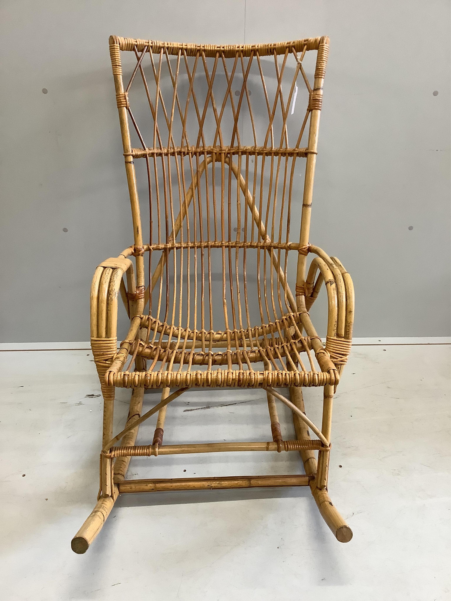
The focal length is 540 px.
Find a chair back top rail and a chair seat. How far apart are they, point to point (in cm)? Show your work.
Chair back top rail: at (217, 48), depth: about 133.7 cm
Chair seat: at (225, 357), depth: about 121.6 cm
Difference across the image: about 74.7 cm
Depth difference = 133.7 - 121.6 = 12.1 cm
Total distance = sqrt(difference across the image^2 + depth difference^2) = sqrt(74.7^2 + 12.1^2) = 75.7 cm
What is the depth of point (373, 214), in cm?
166.1
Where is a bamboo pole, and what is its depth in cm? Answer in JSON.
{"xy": [208, 449], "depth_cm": 116.6}
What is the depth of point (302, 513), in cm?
116.6
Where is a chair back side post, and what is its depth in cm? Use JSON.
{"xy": [128, 158], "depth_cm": 131.6}
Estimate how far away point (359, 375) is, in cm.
162.6
